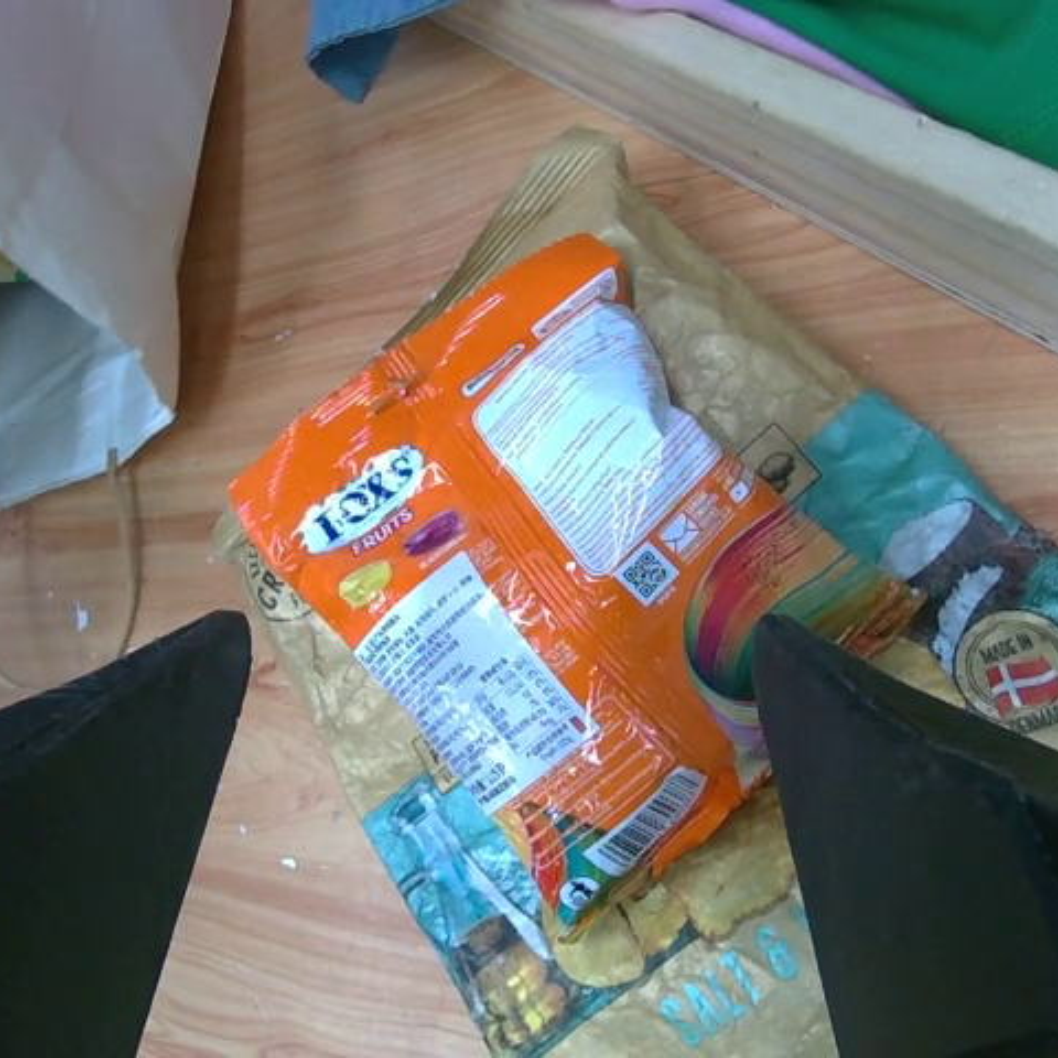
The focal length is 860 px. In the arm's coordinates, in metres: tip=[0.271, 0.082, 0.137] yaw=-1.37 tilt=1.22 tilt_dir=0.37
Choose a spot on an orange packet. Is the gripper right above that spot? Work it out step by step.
Orange packet: at (527, 538)
Going straight down, the gripper lands at: (638, 686)
Offset right in the picture: about -0.023 m
Offset up in the picture: about 0.037 m
Picture right, in the arm's axes = (cos(yaw), sin(yaw)) = (cos(-1.37), sin(-1.37)) = (0.199, -0.980)
Picture up, in the arm's axes = (-sin(yaw), cos(yaw)) = (0.980, 0.199)
Move = offset right * picture right + offset up * picture up = -0.023 * (0.199, -0.980) + 0.037 * (0.980, 0.199) = (0.032, 0.030) m
New position = tip + move = (0.271, 0.082) + (0.032, 0.030) = (0.303, 0.112) m
Distance to move = sqrt(0.032^2 + 0.030^2) = 0.044 m
Lined up (within 0.02 m)? 0.044 >= 0.02, so no
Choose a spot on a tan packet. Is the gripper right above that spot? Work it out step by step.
Tan packet: at (1017, 640)
Going straight down, the gripper lands at: (638, 686)
Offset right in the picture: about 0.088 m
Offset up in the picture: about 0.011 m
Picture right, in the arm's axes = (cos(yaw), sin(yaw)) = (cos(-1.37), sin(-1.37)) = (0.199, -0.980)
Picture up, in the arm's axes = (-sin(yaw), cos(yaw)) = (0.980, 0.199)
Move = offset right * picture right + offset up * picture up = 0.088 * (0.199, -0.980) + 0.011 * (0.980, 0.199) = (0.028, -0.084) m
New position = tip + move = (0.271, 0.082) + (0.028, -0.084) = (0.299, -0.002) m
Distance to move = sqrt(0.028^2 + (-0.084)^2) = 0.089 m
Lined up (within 0.02 m)? 0.089 >= 0.02, so no
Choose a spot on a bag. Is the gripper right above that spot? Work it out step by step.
Bag: at (27, 159)
Going straight down, the gripper lands at: (638, 686)
Offset right in the picture: about -0.204 m
Offset up in the picture: about 0.192 m
Picture right, in the arm's axes = (cos(yaw), sin(yaw)) = (cos(-1.37), sin(-1.37)) = (0.199, -0.980)
Picture up, in the arm's axes = (-sin(yaw), cos(yaw)) = (0.980, 0.199)
Move = offset right * picture right + offset up * picture up = -0.204 * (0.199, -0.980) + 0.192 * (0.980, 0.199) = (0.148, 0.238) m
New position = tip + move = (0.271, 0.082) + (0.148, 0.238) = (0.419, 0.320) m
Distance to move = sqrt(0.148^2 + 0.238^2) = 0.280 m
Lined up (within 0.02 m)? 0.280 >= 0.02, so no
